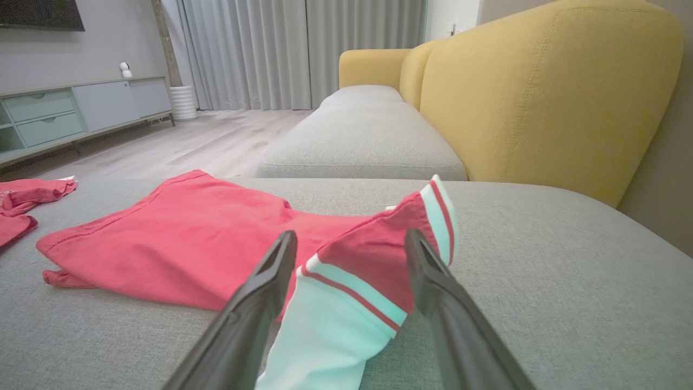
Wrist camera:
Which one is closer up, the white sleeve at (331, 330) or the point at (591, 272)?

The white sleeve at (331, 330), by the look of it.

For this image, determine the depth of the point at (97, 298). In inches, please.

9.0 inches or so.

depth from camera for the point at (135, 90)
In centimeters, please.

Close to 232.7 centimeters.

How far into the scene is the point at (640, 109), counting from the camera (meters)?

Close to 0.482 meters.

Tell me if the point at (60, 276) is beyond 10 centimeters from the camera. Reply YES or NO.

YES.

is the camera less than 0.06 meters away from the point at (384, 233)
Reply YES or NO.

NO.

